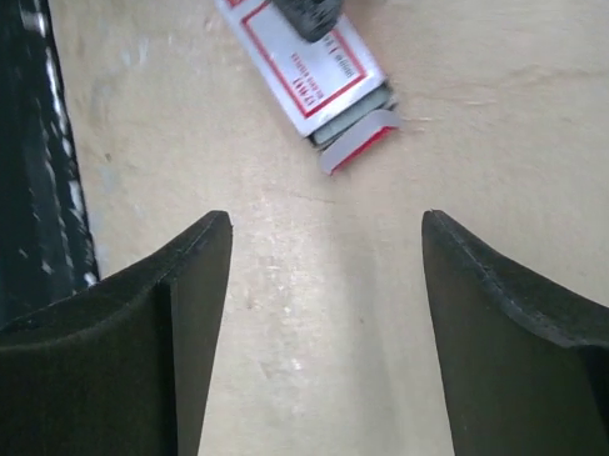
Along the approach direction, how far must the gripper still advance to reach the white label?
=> Still 6.6 cm.
